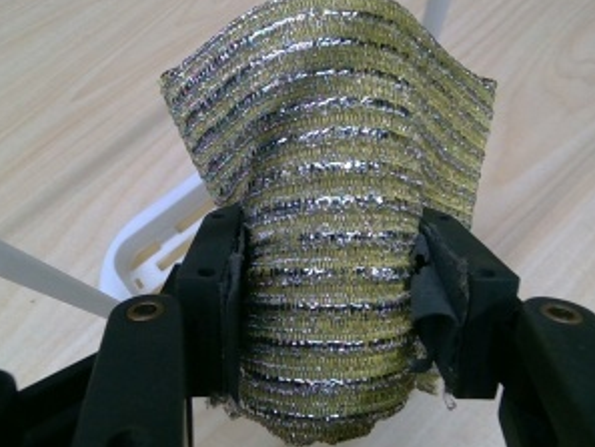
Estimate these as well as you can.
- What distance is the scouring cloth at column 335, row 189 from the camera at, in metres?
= 0.086
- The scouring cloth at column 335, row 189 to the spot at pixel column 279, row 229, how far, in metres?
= 0.014
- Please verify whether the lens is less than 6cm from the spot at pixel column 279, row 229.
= no
